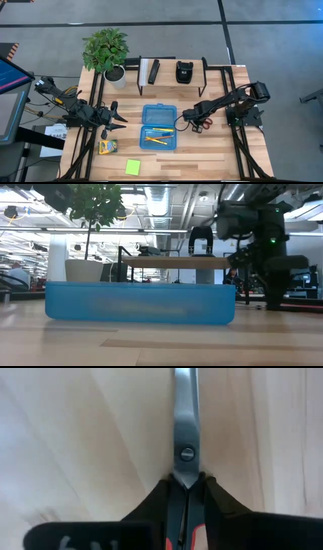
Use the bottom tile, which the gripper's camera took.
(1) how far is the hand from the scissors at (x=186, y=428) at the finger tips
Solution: 1.7 in
